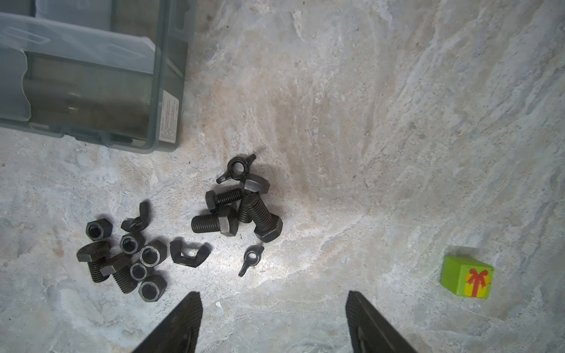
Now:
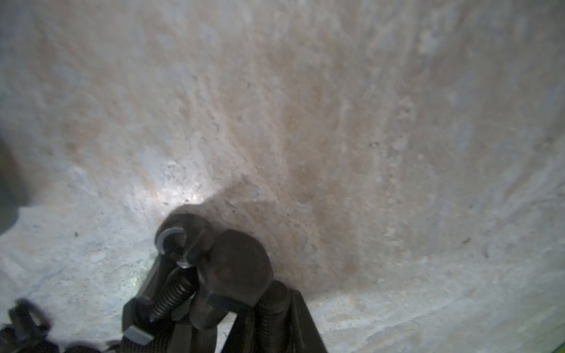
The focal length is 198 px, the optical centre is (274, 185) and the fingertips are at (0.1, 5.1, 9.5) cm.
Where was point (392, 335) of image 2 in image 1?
[335, 245]
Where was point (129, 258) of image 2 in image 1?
[206, 176]
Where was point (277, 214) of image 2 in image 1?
[272, 157]
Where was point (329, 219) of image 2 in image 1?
[293, 161]
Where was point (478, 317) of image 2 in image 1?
[380, 232]
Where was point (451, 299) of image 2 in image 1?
[360, 216]
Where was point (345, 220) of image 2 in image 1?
[300, 162]
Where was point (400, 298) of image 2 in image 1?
[333, 213]
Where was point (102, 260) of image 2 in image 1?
[194, 177]
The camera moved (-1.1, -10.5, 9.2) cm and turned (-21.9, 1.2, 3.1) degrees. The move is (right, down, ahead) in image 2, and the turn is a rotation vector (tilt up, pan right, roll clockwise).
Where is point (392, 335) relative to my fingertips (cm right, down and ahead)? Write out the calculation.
Same point in image 1: (335, 245)
Lens distortion: small
Corrected for the turn = (335, 245) rotated by (21.9, -1.2, -3.1) degrees = (329, 164)
Shift in y = 164 - 335 = -171 px
Pixels from centre = 164 - 185 = -21 px
Depth = (focal length * move down - pixels from centre * move ahead) / shift = (198 * (-10.5) - (-21) * 9.2) / (-171) = (-2079 - (-193.2)) / (-171) = -1885.8 / (-171) = 11.0 cm
Right of the camera: about 6.6 cm
Down from the camera: about 7.7 cm
Offset = (right, down, depth) - fingertips = (6.6, 7.7, 11.0) - (0.1, 5.1, 9.5) = (6.5, 2.6, 1.5) cm
Between the fingers? no
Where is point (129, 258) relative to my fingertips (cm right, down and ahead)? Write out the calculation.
Same point in image 1: (206, 176)
Lens distortion: small
Corrected for the turn = (206, 176) rotated by (21.9, -1.2, -3.1) degrees = (192, 99)
Shift in y = 99 - 258 = -159 px
Pixels from centre = 99 - 185 = -86 px
Depth = (focal length * move down - pixels from centre * move ahead) / shift = (198 * (-10.5) - (-86) * 9.2) / (-159) = (-2079 - (-791.2)) / (-159) = -1287.8 / (-159) = 8.1 cm
Right of the camera: about -6.0 cm
Down from the camera: about 2.8 cm
Offset = (right, down, depth) - fingertips = (-6.0, 2.8, 8.1) - (0.1, 5.1, 9.5) = (-6.1, -2.3, -1.4) cm
Between the fingers? no
